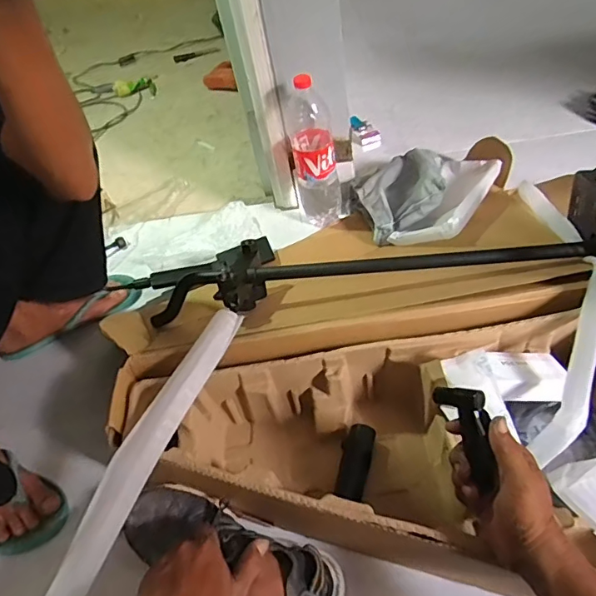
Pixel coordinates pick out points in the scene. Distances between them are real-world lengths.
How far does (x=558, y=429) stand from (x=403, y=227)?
524 millimetres

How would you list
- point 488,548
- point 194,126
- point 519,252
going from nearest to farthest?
point 488,548 < point 519,252 < point 194,126

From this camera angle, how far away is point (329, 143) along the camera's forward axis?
0.988m

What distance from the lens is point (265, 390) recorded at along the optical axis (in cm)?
73.4

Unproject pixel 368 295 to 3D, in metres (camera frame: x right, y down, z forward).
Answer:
(0.121, -0.004, 0.845)

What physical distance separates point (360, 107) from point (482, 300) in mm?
1126

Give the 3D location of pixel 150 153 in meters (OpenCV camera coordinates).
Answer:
(-0.421, -0.419, 1.498)

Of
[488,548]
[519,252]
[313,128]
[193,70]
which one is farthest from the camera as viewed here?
[193,70]

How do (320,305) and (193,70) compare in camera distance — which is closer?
(320,305)

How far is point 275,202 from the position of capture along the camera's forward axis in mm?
1174

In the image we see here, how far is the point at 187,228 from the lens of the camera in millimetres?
1159

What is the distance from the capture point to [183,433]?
0.689 meters

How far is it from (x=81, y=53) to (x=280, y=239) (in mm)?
1564

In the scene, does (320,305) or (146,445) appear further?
(320,305)

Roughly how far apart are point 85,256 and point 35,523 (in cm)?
41.6

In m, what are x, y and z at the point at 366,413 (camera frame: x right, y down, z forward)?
(0.111, 0.182, 0.796)

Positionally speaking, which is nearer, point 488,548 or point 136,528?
point 488,548

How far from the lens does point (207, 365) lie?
0.710 metres

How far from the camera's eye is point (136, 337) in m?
0.843

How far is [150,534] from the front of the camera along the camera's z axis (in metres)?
0.654

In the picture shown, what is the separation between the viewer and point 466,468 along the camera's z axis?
1.728 ft

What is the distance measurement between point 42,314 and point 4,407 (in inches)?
6.55

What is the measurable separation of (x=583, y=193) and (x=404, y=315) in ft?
1.203
